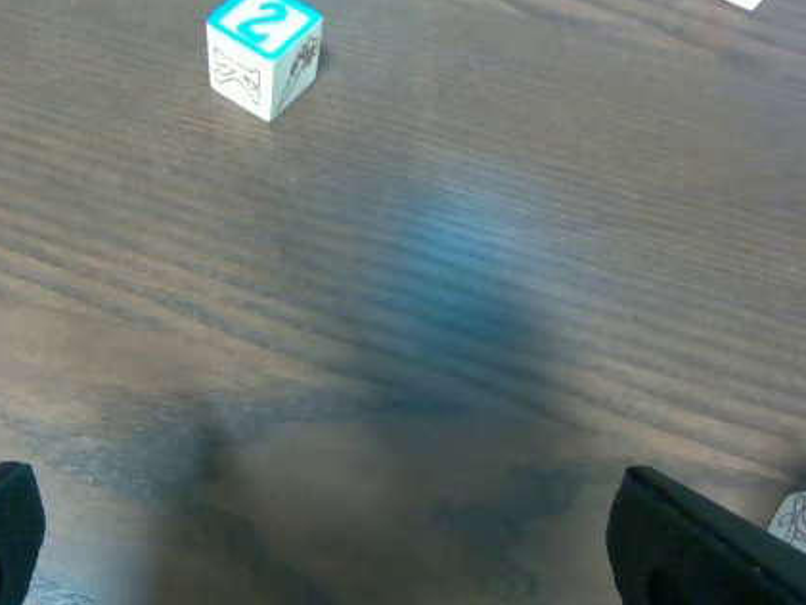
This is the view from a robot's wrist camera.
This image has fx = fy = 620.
Question: In the gripper's frame, what's the up/down move from the current aim to the white cube at [263, 29]? Give it in centimeters.
Answer: 5.6 cm up.

Question: Moving forward 6 cm along where it's aimed, does the hand stay short of the white cube at [263, 29]? Answer yes or no.
Answer: Yes.

Question: Which way should I jog the tool to line it up with the white cube at [263, 29], left or right?
Answer: Left.

